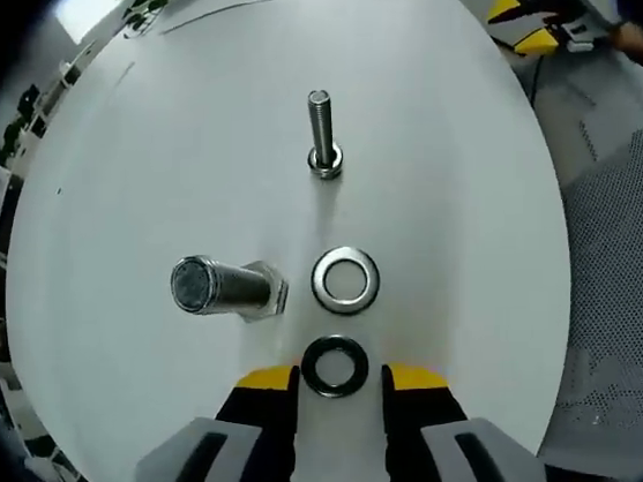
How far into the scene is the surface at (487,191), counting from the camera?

5.3 inches

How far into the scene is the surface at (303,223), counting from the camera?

5.5 inches

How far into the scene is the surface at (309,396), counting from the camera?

4.6 inches

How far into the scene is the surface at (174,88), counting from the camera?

7.5 inches

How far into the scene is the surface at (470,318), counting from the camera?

4.7 inches

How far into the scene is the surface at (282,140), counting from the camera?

6.1 inches

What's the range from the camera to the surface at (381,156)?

5.7 inches

